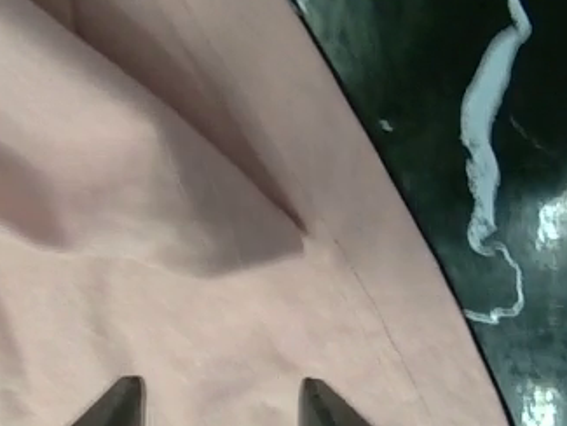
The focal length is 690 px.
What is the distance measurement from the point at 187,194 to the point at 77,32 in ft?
0.151

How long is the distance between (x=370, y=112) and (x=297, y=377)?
88mm

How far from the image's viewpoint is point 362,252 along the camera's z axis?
0.557ft

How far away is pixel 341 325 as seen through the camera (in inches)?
7.26

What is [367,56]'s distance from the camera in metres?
0.144

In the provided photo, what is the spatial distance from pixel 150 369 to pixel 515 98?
0.466 ft

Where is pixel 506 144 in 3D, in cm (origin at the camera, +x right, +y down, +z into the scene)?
(4.4, -1.3, 14.4)

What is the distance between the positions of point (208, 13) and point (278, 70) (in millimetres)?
19

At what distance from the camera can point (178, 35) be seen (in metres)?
0.156

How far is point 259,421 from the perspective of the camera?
219 mm

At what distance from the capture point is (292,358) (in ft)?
0.648

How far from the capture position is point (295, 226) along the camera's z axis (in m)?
0.168

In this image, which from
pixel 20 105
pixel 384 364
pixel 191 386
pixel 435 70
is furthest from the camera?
pixel 191 386

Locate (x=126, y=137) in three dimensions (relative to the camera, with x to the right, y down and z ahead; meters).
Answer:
(-0.036, -0.017, 0.158)

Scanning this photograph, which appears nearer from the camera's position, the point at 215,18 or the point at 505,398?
the point at 215,18

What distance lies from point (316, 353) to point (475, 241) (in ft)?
0.193

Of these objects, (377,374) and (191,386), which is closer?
(377,374)

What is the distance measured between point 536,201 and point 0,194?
4.96 inches

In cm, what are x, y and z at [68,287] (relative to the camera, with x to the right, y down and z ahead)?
(-6.9, 2.4, 21.5)

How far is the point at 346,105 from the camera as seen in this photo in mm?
151

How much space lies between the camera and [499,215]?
15.3 centimetres

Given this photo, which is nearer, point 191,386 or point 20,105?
point 20,105

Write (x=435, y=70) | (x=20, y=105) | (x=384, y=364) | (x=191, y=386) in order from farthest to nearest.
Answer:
(x=191, y=386) > (x=384, y=364) > (x=20, y=105) > (x=435, y=70)
